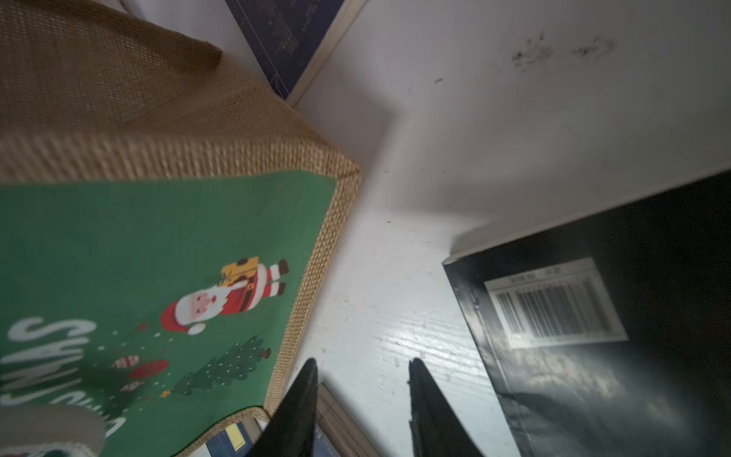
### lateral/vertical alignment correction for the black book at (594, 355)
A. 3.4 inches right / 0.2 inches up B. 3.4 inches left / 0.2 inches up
A.

